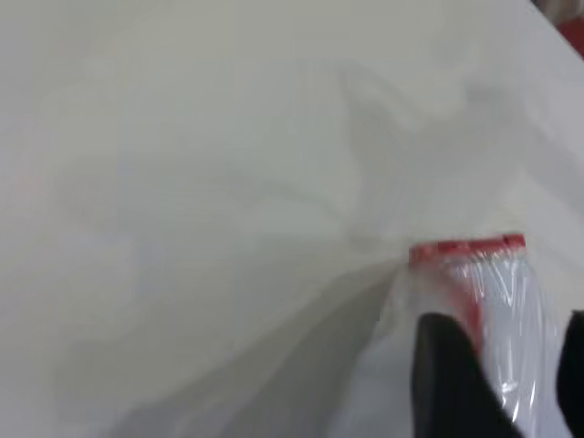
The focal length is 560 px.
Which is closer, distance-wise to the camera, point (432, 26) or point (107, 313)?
point (107, 313)

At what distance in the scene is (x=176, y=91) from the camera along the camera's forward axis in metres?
0.280

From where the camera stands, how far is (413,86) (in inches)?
16.02

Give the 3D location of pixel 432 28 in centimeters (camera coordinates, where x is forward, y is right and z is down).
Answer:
(45.8, 10.9, -16.0)

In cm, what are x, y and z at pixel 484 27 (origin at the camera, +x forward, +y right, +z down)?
(51.6, 17.0, -18.1)

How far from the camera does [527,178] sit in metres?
0.446

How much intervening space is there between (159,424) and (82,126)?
0.421ft

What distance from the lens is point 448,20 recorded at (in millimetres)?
480

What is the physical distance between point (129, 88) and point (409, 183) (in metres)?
0.179

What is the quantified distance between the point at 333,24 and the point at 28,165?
23.6cm

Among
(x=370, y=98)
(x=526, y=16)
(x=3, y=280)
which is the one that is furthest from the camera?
(x=526, y=16)

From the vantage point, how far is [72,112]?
0.243 meters

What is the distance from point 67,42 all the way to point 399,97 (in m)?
0.221

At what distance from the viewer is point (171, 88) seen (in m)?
0.279

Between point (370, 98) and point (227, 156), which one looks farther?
point (370, 98)

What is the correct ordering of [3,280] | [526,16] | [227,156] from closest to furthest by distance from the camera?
[3,280], [227,156], [526,16]

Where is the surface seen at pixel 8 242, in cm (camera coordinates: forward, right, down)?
(20.5, -10.5, 0.6)

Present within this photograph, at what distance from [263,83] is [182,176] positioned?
8.9 centimetres

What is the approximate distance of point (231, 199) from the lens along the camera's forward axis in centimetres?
27.1

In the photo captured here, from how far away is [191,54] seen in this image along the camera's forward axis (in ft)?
0.974

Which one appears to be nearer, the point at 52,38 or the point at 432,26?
the point at 52,38

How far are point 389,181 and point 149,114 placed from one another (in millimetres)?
152

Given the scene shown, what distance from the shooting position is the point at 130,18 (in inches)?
11.17
